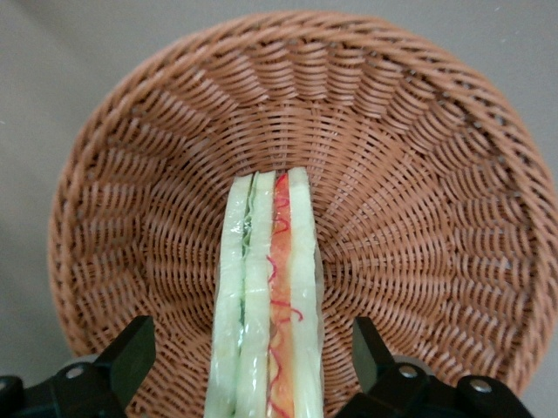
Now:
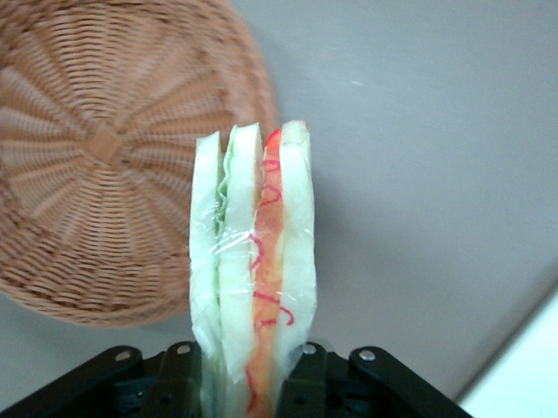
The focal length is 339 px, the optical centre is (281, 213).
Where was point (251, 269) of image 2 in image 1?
moved
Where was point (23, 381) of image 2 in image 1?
out of view
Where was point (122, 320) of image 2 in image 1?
out of view
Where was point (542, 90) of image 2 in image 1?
out of view
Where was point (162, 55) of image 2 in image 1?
[401, 191]
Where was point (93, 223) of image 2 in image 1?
hidden
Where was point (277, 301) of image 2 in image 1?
moved
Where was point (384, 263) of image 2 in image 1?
out of view
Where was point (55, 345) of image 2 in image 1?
out of view
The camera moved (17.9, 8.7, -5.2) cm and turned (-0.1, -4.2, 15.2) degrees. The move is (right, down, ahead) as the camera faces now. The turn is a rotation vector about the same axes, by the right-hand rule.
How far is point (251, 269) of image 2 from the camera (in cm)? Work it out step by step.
Match in image 1: it moved, so can't triangulate
Depth by eye ~ 11.5 cm
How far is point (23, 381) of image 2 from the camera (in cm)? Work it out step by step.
Match in image 1: out of view, so can't triangulate
Depth by eye ~ 36.1 cm
